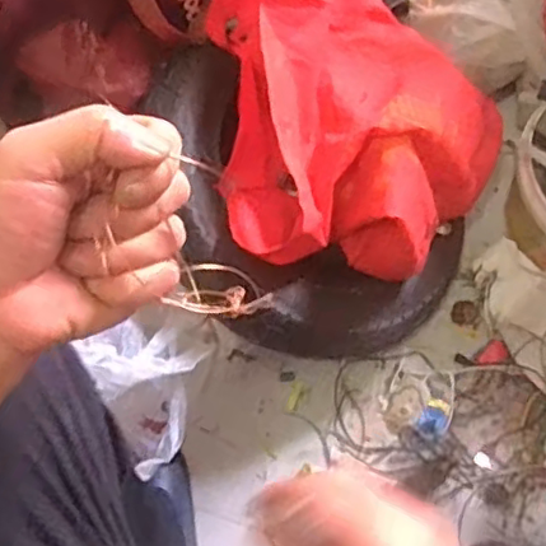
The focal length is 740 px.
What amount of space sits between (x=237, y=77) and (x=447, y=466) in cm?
48.1

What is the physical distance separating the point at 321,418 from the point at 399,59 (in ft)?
1.340

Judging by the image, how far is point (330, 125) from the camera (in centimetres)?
75.3

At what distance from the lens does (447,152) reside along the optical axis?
28.47 inches

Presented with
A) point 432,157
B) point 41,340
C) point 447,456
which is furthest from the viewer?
point 447,456

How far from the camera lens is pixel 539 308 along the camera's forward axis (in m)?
0.841

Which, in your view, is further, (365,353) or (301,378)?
(301,378)

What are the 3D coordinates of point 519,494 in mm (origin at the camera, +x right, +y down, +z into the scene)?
(272, 243, 814)

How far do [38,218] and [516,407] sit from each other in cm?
69.1

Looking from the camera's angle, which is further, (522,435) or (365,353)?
(522,435)

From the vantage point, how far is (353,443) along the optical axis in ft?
2.753

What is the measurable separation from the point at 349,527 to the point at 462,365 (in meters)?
0.550

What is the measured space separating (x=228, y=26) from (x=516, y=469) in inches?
22.75

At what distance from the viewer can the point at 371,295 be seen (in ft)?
2.542

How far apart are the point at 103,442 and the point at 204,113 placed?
0.375 meters

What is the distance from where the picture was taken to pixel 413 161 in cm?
69.1

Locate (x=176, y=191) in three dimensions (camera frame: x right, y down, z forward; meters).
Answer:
(-0.043, -0.036, 0.329)

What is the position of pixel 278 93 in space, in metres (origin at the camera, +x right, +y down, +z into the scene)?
(0.005, -0.169, 0.687)

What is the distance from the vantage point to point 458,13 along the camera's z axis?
0.861 metres

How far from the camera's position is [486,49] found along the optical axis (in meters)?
0.877

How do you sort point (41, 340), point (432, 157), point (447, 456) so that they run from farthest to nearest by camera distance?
point (447, 456) → point (432, 157) → point (41, 340)

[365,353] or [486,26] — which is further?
[486,26]

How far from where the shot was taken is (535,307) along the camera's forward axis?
84.4cm
